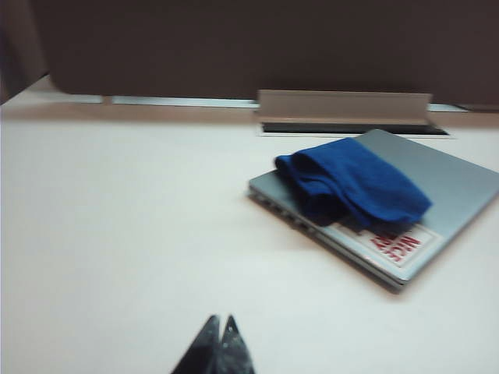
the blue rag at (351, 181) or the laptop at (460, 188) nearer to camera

The blue rag.

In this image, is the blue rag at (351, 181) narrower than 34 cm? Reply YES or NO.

YES.

